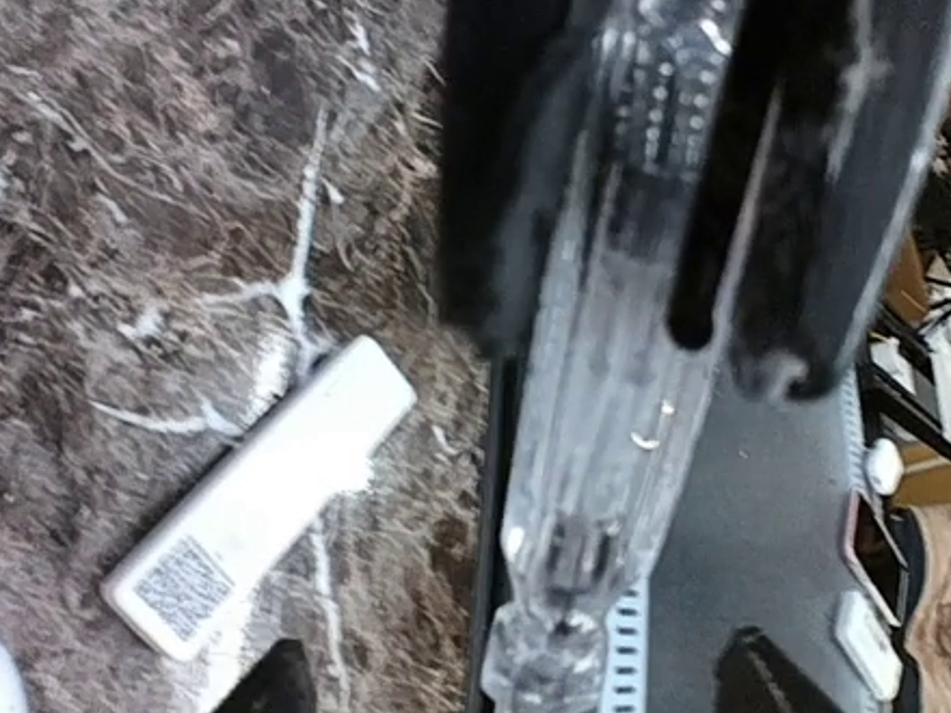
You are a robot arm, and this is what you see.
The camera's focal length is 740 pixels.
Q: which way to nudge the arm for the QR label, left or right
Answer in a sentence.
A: It's left for the QR label.
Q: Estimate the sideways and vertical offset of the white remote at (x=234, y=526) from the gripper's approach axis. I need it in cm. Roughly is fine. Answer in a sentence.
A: To center the white remote at (x=234, y=526) on the tool axis, the gripper moves 9 cm to the left and 8 cm down.
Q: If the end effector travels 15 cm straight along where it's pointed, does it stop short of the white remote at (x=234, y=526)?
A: nope
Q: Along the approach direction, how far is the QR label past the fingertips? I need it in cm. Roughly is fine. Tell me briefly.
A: 9 cm from the fingertips.
